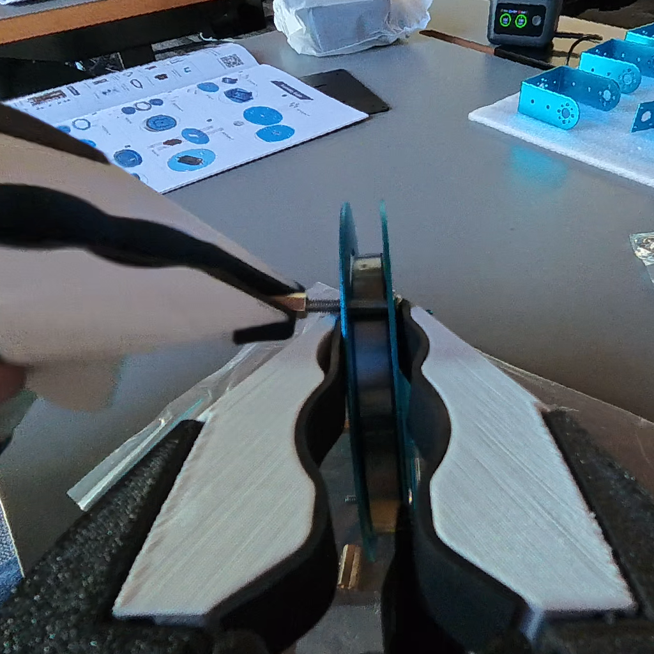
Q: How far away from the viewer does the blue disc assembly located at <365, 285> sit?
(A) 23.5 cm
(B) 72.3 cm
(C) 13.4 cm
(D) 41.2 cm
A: (C)
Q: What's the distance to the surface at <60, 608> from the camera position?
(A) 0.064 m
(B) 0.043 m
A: (A)
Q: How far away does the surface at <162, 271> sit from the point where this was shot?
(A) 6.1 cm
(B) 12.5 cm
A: (B)
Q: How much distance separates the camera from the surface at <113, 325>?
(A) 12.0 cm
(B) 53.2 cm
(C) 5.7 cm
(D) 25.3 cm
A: (A)
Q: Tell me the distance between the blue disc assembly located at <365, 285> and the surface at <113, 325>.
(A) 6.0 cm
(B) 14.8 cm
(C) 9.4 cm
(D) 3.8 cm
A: (A)
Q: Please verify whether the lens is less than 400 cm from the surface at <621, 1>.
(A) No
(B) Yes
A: (B)
